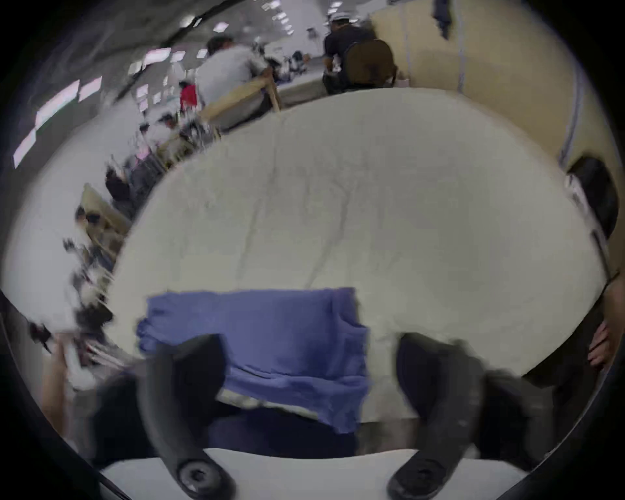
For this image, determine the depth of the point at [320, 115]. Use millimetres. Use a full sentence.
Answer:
Seen from the camera, the point at [320, 115] lies at a depth of 639 millimetres.
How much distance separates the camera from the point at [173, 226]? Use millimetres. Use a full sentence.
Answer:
Measured from the camera, the point at [173, 226] is 561 millimetres away.
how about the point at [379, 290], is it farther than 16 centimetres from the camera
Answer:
yes
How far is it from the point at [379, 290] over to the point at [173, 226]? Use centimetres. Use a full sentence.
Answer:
distance from the point at [379, 290] to the point at [173, 226] is roughly 70.7 centimetres
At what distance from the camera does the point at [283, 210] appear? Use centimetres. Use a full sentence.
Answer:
The point at [283, 210] has a depth from the camera of 37.6 centimetres.
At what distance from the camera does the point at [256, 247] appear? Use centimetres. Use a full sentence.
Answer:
The camera sees the point at [256, 247] at a depth of 34.9 centimetres.
